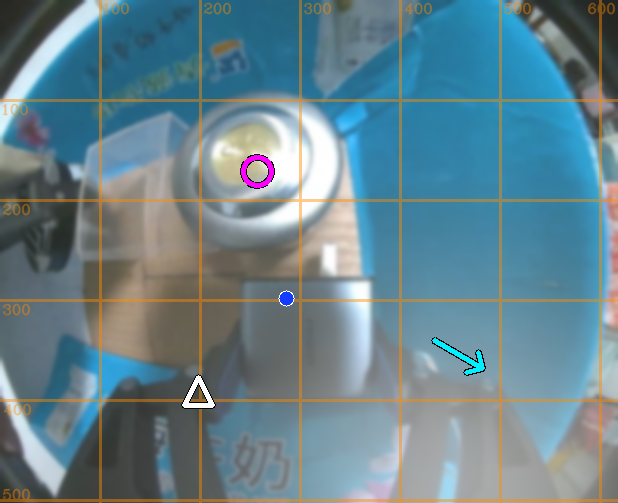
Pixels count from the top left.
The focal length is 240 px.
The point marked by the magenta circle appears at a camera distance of 8.2 cm.
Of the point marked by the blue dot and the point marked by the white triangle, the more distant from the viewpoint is the point marked by the blue dot.
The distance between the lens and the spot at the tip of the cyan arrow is 7.1 cm.
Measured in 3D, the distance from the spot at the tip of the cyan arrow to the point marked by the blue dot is 8.7 cm.
